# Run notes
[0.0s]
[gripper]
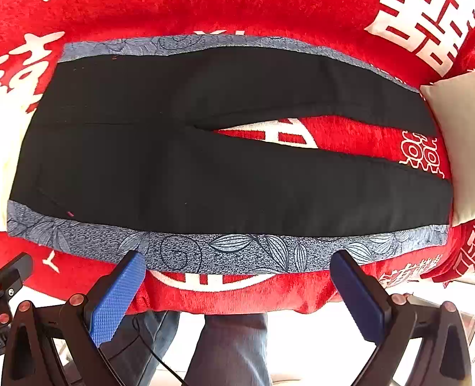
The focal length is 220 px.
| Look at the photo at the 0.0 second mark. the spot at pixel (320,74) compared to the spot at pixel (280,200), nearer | The spot at pixel (280,200). |
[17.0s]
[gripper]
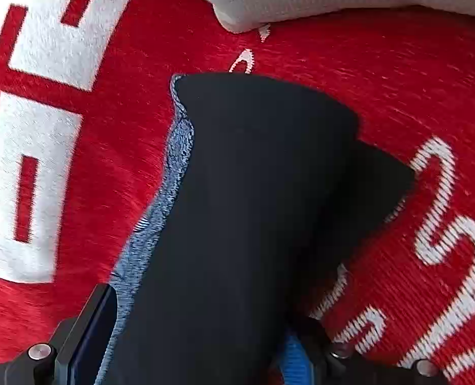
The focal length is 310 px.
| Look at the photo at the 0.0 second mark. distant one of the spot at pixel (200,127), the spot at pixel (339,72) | The spot at pixel (339,72). |
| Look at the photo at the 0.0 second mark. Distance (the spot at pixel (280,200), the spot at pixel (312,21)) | 34 cm. |
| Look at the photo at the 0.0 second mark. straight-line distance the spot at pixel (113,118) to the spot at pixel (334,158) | 32 cm. |
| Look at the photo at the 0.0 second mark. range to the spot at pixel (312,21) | 30 cm. |
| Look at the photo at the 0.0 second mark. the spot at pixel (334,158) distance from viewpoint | 27 cm. |
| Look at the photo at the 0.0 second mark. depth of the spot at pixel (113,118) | 27 cm. |
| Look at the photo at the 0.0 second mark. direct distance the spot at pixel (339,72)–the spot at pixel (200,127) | 28 cm. |
